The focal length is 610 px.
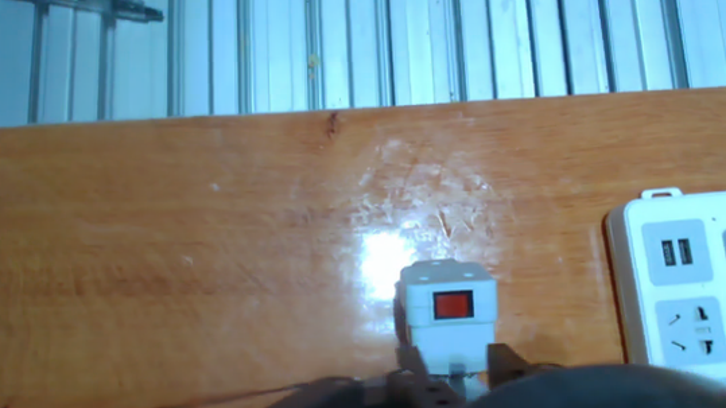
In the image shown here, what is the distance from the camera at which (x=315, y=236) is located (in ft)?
1.21

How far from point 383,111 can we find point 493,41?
0.280 ft

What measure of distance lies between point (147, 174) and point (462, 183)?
19.6 centimetres

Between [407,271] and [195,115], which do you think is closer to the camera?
[407,271]

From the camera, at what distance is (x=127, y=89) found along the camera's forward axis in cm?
39.6

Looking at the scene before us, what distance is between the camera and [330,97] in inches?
15.42

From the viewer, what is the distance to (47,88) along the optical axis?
0.40 meters

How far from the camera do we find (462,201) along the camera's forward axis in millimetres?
372

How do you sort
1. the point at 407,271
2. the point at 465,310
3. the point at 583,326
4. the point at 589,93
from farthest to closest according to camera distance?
the point at 589,93 → the point at 583,326 → the point at 407,271 → the point at 465,310

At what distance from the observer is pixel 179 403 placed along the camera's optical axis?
0.35m

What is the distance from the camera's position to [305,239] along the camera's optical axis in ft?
1.21

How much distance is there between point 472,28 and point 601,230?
15.1 centimetres

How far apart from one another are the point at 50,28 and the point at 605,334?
0.40m

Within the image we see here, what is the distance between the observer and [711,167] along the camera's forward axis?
37.4 centimetres

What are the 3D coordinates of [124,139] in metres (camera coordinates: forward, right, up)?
(0.384, -0.151, 0.041)

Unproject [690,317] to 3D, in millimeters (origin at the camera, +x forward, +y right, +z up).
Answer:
(323, 172, -59)

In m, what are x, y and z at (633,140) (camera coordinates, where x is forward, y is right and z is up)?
(0.378, 0.165, 0.038)

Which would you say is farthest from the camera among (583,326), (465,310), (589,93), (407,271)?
(589,93)

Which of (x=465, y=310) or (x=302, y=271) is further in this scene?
(x=302, y=271)

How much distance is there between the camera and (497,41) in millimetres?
397

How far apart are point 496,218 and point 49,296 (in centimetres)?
27.3

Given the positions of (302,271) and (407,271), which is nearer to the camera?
(407,271)

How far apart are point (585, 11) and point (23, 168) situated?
14.58 inches
